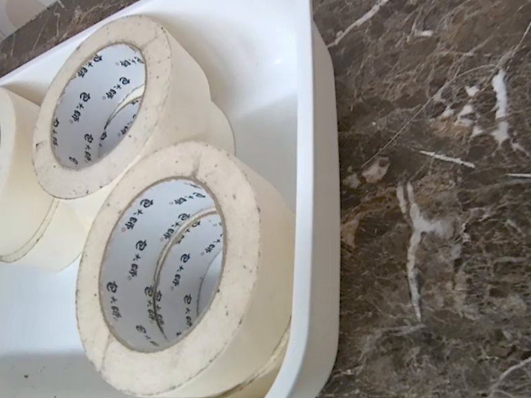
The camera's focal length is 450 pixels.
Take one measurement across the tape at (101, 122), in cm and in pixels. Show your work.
Real size ≈ 12.2 cm
Edges: (32, 157), (202, 70)
Apparent size = √((202 − 32)² + (157 − 70)²) = 191 px
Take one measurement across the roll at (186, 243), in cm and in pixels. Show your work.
Real size ≈ 11.3 cm
Edges: (180, 397), (190, 142)
Apparent size = √((190 − 180)² + (397 − 142)²) = 255 px
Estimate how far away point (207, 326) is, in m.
0.19
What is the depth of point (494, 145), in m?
0.23
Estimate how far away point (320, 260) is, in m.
0.20
